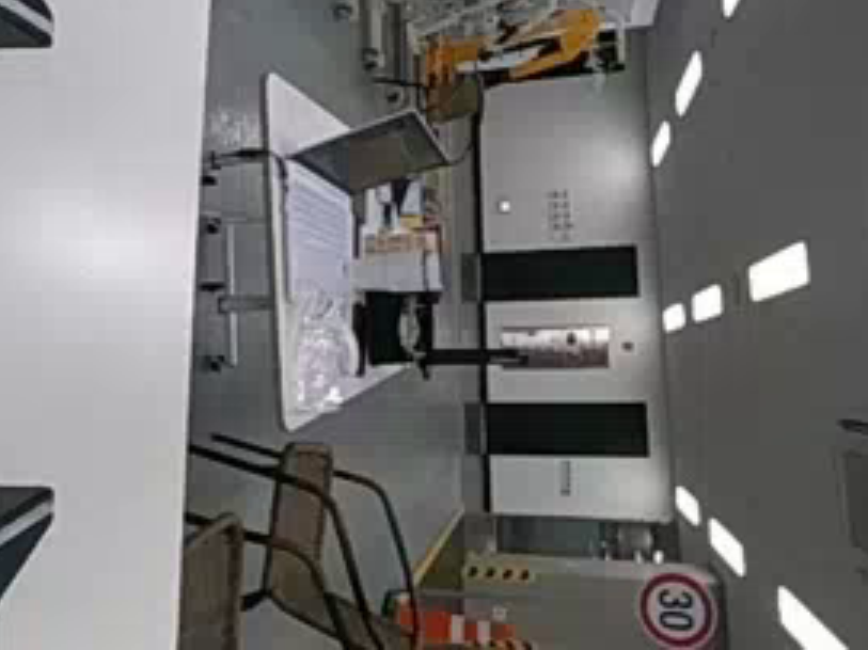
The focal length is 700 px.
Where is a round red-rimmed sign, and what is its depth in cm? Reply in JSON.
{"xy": [674, 597], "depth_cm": 414.9}
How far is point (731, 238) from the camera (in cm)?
602.8
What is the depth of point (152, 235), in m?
0.58
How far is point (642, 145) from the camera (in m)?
9.35
